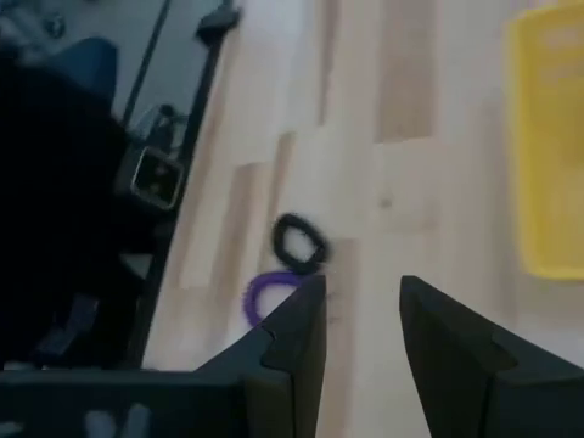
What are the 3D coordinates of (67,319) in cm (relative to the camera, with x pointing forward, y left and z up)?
(35.1, 19.0, -8.6)

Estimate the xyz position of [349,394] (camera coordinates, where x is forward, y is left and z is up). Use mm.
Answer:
(232, -35, -105)

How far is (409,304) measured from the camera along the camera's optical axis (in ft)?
0.304

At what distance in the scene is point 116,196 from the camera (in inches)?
13.38

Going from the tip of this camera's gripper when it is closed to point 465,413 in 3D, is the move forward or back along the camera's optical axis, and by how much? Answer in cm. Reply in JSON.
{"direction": "back", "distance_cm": 4.3}

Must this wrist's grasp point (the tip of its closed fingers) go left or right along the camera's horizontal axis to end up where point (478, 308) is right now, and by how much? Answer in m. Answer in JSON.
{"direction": "right", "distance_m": 0.085}

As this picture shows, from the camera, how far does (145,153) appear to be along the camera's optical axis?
0.346 metres

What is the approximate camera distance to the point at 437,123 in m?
0.273

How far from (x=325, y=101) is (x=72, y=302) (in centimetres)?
27.7

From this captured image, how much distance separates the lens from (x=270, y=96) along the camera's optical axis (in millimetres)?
371

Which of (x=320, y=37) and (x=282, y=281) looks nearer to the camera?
(x=282, y=281)

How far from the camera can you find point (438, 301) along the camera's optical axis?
0.084 m

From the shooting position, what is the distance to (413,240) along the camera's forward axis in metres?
0.249

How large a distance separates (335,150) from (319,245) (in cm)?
8.1

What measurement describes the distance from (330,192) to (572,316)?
17.2cm

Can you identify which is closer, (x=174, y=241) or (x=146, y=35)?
(x=174, y=241)

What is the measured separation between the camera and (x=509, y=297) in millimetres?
208

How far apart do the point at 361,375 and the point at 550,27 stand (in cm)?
23.2

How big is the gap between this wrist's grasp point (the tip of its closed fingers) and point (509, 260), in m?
0.150

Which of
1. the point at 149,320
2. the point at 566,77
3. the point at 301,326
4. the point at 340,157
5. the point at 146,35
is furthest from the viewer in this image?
the point at 146,35

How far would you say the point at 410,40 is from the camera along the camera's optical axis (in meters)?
0.314

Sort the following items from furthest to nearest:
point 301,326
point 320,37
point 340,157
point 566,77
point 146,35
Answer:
point 146,35, point 320,37, point 340,157, point 566,77, point 301,326

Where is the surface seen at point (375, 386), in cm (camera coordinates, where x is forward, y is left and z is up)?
(22.7, -4.9, -9.8)

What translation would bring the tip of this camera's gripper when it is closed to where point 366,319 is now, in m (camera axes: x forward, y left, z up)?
(0.137, -0.027, -0.044)

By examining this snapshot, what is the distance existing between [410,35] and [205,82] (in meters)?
0.223

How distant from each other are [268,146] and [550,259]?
0.233 meters

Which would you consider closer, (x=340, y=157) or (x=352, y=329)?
(x=352, y=329)
